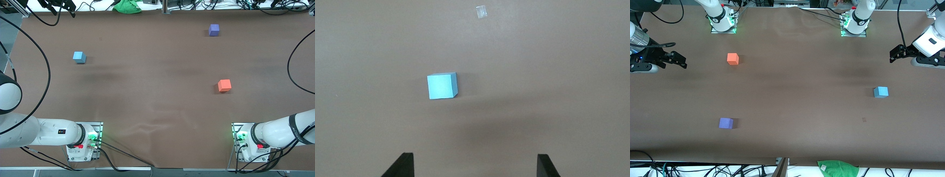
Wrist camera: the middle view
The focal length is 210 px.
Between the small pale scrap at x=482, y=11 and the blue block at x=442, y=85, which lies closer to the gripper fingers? It's the blue block that's closer.
